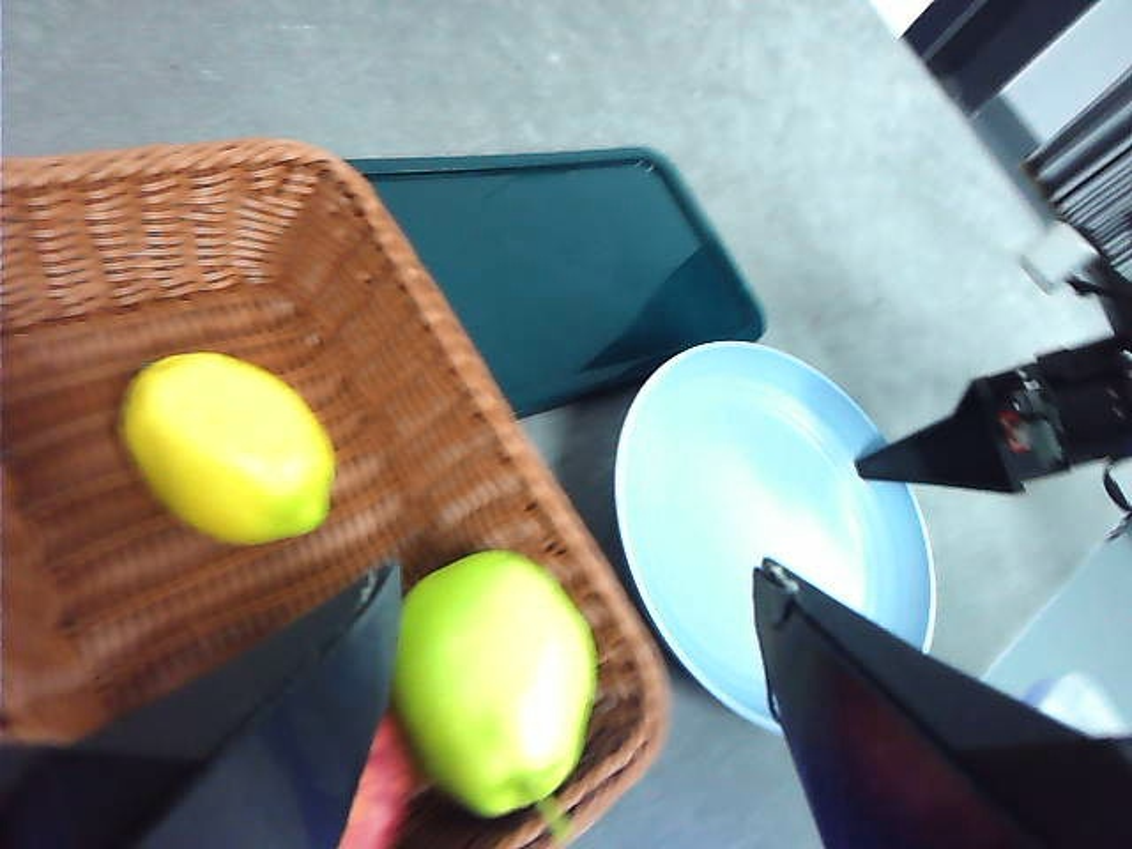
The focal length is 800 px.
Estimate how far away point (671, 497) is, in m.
0.439
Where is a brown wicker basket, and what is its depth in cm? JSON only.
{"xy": [211, 229], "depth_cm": 34.2}
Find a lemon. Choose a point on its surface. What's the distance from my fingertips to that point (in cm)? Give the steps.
Where the fingertips would meet: at (578, 588), depth ~ 13.3 cm
Lemon: at (225, 446), depth ~ 27.1 cm
Ahead = object depth - fingertip depth = 27.1 - 13.3 = 13.8 cm
Right of the fingertips ~ -11.9 cm
Down from the fingertips ~ -2.0 cm
Distance = sqrt(ahead**2 + right**2 + down**2) = sqrt(13.8**2 + (-11.9)**2 + (-2.0)**2) = 18.3 cm
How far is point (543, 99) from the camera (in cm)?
55.0
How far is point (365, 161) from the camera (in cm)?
43.6
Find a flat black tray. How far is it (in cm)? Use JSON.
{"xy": [531, 266], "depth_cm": 46.3}
